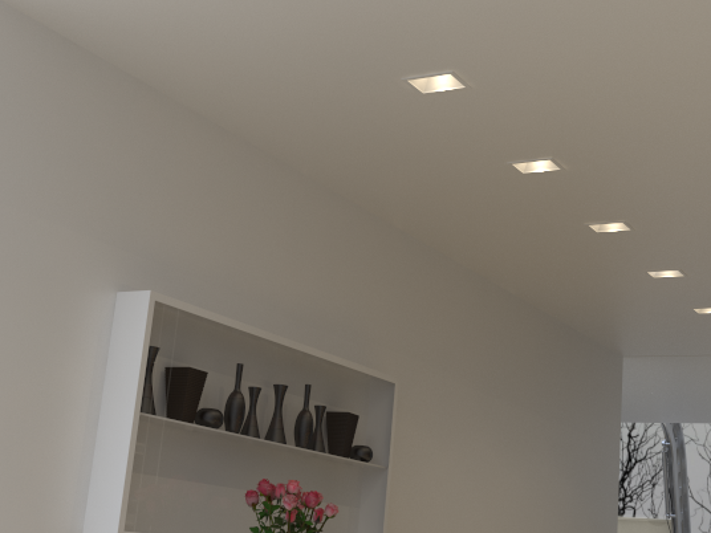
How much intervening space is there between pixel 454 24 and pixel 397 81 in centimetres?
56

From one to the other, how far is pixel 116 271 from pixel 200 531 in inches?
42.2

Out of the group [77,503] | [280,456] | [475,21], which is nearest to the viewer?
[475,21]

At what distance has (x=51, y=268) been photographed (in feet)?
14.1

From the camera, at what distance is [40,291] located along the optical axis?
4237 mm

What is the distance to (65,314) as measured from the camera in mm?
4335

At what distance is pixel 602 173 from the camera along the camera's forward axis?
5300 mm

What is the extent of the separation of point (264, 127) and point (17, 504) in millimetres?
1921

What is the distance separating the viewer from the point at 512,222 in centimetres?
616

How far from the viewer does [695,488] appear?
46.4 ft

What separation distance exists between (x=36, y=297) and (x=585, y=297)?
4.33m

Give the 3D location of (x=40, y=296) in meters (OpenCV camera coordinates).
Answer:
(-1.12, 0.11, 4.24)

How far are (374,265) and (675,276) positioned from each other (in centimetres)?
193

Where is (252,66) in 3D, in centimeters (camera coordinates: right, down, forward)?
(-39, -76, 451)

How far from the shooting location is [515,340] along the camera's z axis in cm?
773

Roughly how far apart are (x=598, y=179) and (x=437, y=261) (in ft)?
5.35

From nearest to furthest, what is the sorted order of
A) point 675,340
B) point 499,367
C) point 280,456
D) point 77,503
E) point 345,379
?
point 77,503 → point 280,456 → point 345,379 → point 499,367 → point 675,340

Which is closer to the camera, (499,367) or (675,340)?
(499,367)

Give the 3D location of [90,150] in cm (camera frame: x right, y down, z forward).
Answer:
(-100, -44, 449)

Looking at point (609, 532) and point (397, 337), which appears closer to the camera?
point (397, 337)

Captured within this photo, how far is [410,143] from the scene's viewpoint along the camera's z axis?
16.9 ft

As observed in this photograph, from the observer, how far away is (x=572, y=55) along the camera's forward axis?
4136mm
